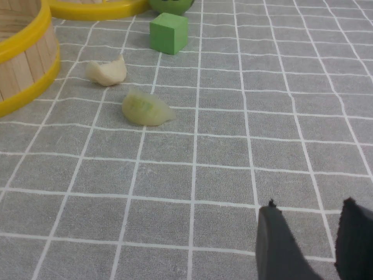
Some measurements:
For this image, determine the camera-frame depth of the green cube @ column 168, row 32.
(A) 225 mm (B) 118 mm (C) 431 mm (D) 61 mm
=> C
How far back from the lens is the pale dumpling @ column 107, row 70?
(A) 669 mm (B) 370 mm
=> B
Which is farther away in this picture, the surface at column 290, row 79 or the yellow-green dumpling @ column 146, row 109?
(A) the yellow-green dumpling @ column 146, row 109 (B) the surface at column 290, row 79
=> B
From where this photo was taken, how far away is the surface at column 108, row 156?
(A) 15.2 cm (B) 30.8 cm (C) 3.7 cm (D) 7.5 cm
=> B
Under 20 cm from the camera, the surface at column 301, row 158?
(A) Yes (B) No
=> B
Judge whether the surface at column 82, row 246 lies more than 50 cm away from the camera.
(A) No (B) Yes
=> A
